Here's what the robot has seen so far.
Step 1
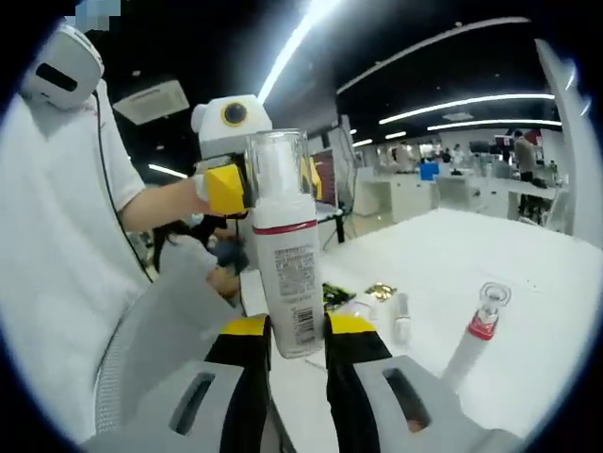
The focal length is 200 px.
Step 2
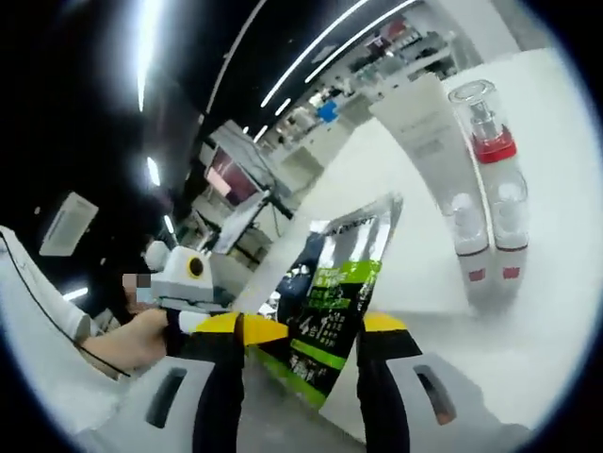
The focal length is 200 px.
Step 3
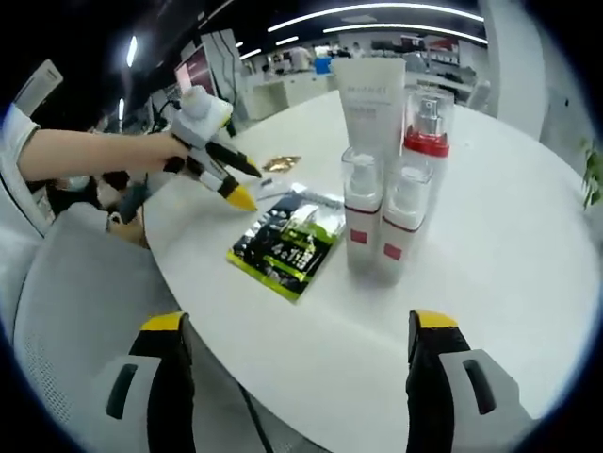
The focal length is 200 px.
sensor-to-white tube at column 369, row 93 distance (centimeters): 12
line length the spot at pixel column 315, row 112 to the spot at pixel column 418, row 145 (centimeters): 64
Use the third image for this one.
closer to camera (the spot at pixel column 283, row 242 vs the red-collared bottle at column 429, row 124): red-collared bottle at column 429, row 124
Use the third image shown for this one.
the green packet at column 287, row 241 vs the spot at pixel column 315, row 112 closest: green packet at column 287, row 241
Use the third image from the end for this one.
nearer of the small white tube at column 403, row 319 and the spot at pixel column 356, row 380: spot at pixel column 356, row 380
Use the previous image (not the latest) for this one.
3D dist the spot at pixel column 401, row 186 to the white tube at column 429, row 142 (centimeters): 27
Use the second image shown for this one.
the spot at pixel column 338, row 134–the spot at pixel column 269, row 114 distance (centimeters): 300
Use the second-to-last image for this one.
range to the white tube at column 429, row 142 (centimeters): 11
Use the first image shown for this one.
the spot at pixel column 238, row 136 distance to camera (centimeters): 18
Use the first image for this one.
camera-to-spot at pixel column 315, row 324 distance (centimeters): 10
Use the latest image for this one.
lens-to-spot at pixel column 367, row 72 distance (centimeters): 11
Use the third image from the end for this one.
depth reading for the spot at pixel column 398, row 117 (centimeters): 434
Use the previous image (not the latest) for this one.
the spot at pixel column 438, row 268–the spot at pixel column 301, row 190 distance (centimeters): 362
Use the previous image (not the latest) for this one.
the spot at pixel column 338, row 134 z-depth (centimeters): 241
